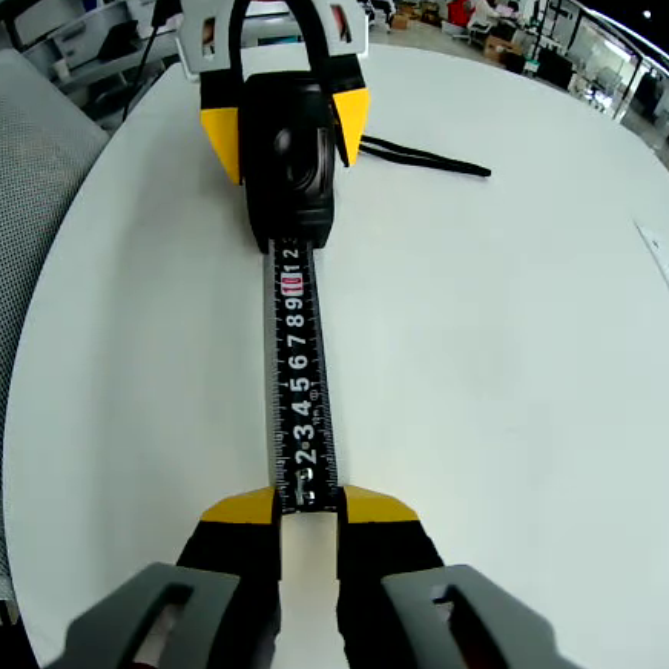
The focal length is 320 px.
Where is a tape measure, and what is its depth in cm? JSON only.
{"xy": [304, 479], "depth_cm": 11.5}
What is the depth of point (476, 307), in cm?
16.0
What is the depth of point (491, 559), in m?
0.107
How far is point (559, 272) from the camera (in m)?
0.172
